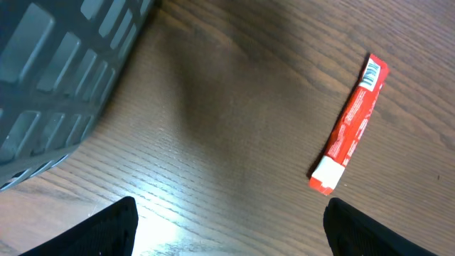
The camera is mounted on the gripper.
Query: how far forward must the claw go to be level with the glossy red plastic snack packet located at (351, 124)
[A] 6 in
[B] 3 in
[C] 4 in
Result: [A]
Query: In this wrist-cam shot, is the glossy red plastic snack packet located at (351, 124) on the left or the right side of the fingers?
[A] right
[B] left
Result: [A]
